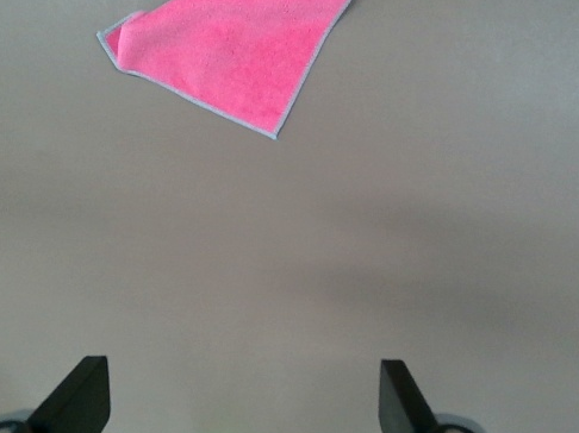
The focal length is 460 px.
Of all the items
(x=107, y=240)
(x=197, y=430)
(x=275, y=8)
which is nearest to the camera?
(x=275, y=8)

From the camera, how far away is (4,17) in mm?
478

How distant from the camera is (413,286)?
585 millimetres

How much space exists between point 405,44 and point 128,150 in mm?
333

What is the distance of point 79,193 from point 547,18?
561 mm

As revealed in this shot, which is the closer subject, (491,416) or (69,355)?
(69,355)

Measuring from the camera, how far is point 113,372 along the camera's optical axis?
2.027ft

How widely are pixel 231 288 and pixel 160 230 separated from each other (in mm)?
115

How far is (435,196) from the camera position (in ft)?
1.803

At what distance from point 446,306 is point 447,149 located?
0.203 meters

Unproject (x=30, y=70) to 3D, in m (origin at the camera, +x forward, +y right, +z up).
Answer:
(0.496, -0.287, 0.162)

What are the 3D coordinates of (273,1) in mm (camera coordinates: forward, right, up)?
(473, -17, 225)

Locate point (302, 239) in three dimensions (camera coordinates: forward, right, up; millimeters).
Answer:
(563, 15, -28)

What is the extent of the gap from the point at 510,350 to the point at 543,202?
20.3 cm

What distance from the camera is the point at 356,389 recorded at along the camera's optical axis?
63.2 centimetres

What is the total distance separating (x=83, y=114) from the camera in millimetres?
512

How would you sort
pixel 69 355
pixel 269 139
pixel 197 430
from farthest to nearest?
pixel 197 430 → pixel 69 355 → pixel 269 139

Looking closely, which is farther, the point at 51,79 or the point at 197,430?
the point at 197,430

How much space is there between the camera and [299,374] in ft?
2.043

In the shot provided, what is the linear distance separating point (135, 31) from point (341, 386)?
509 mm

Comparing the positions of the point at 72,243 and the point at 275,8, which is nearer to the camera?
the point at 275,8

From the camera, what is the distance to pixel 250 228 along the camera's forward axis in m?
0.557

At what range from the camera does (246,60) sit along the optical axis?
1.627 feet
